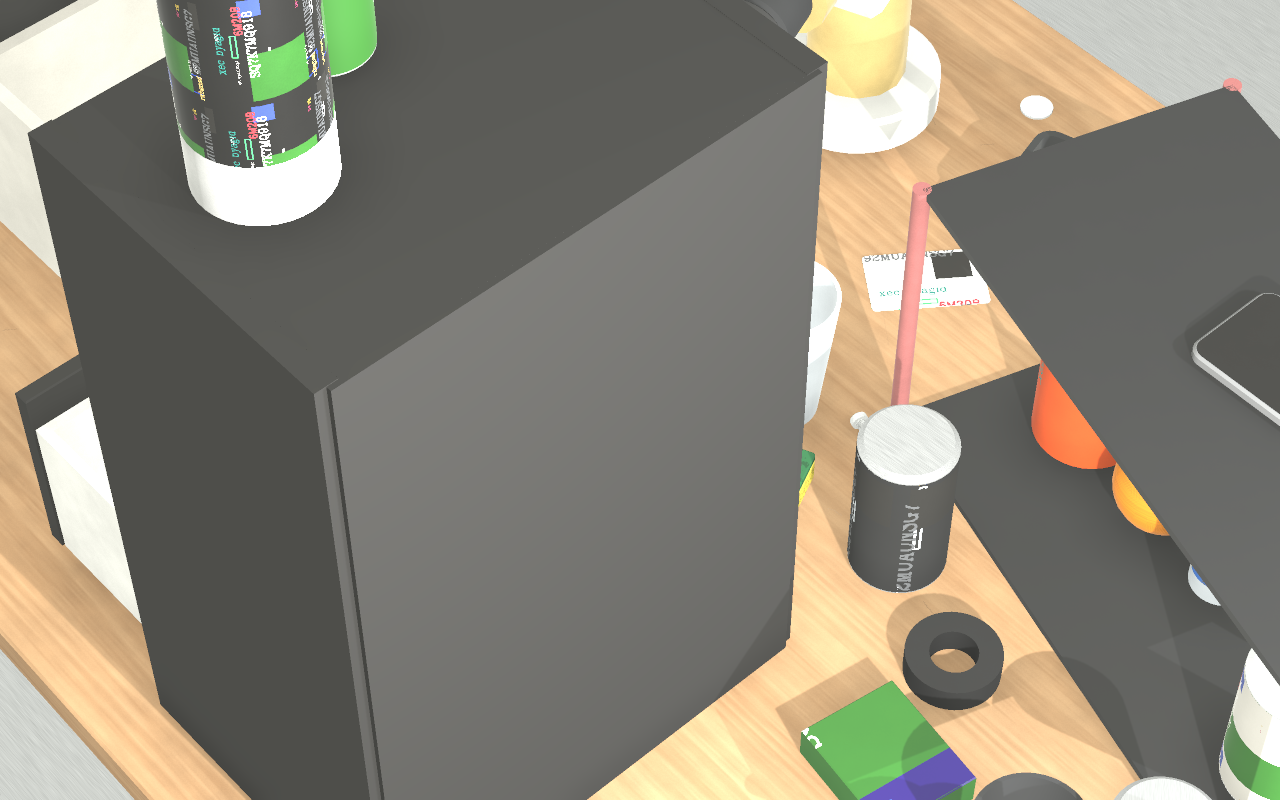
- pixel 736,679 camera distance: 1.80 metres
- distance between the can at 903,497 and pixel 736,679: 0.16 metres
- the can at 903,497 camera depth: 1.77 metres
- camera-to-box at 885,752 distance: 1.74 metres
